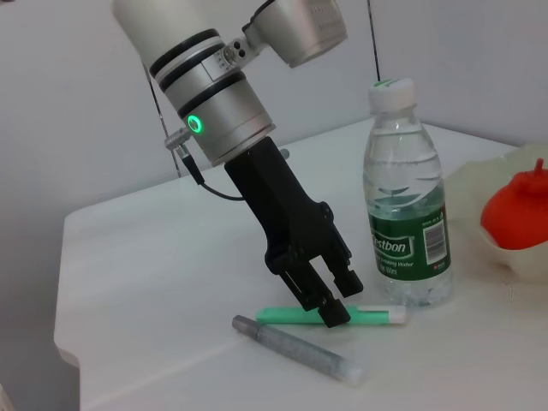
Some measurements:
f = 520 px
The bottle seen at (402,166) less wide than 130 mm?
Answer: yes
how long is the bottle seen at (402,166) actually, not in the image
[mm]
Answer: The object referred to as the bottle seen at (402,166) is roughly 176 mm long.
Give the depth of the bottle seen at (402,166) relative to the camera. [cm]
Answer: The range from the camera to the bottle seen at (402,166) is 37 cm.
